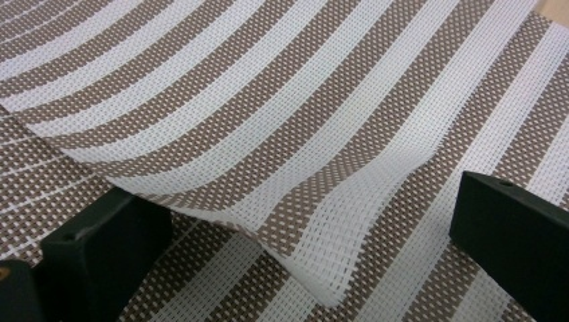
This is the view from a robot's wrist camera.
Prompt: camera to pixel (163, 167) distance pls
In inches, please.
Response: 3.8

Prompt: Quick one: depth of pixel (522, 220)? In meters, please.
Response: 0.064

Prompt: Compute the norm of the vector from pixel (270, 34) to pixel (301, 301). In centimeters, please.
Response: 10.0

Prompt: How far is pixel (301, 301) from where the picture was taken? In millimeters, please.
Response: 85

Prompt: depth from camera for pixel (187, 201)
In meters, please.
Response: 0.087

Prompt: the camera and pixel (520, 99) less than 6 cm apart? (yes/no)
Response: No

